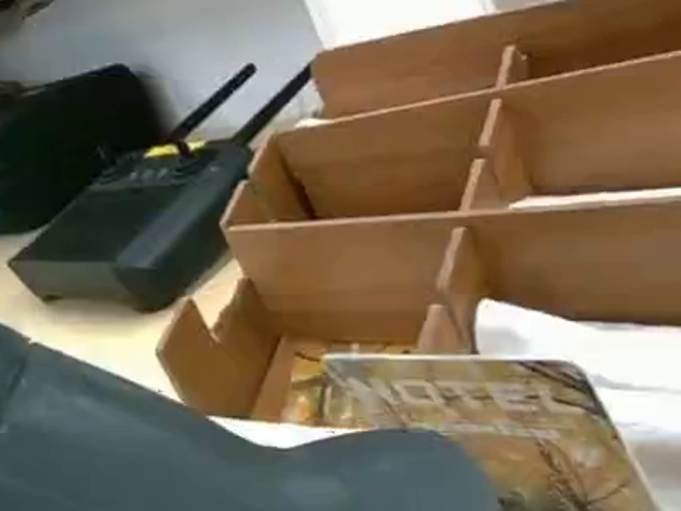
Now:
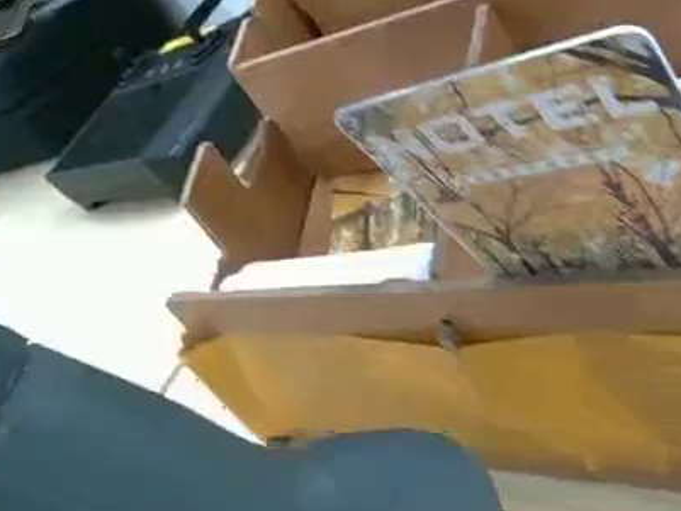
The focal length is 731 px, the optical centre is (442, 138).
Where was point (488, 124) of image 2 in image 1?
[448, 393]
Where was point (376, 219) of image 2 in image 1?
[332, 392]
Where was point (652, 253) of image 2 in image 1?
[572, 508]
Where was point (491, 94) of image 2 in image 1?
[455, 375]
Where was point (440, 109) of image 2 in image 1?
[412, 374]
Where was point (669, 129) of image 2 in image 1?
[593, 428]
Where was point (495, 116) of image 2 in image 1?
[455, 389]
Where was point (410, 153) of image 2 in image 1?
[380, 396]
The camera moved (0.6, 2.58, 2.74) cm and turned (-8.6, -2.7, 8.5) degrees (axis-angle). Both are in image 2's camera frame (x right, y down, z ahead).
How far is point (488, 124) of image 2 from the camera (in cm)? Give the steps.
In image 1: (448, 393)
Lens distortion: small
Corrected for the turn = (448, 393) rotated by (8.6, 2.7, -8.5) degrees = (510, 270)
Shift in y = 270 - 124 = 146 px
Pixels from centre = 270 - 138 = 132 px
Depth = (focal length * move down - pixels from centre * move ahead) / shift = (731 * 2.58 - 132 * 2.74) / 146 = (1885.98 - 361.68) / 146 = 1524.3 / 146 = 10.4 cm
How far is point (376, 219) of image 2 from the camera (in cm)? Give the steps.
In image 1: (332, 392)
Lens distortion: small
Corrected for the turn = (332, 392) rotated by (8.6, 2.7, -8.5) degrees = (400, 284)
Shift in y = 284 - 219 = 65 px
Pixels from centre = 284 - 138 = 146 px
Depth = (focal length * move down - pixels from centre * move ahead) / shift = (731 * 2.58 - 146 * 2.74) / 65 = (1885.98 - 400.04) / 65 = 1485.94 / 65 = 22.9 cm
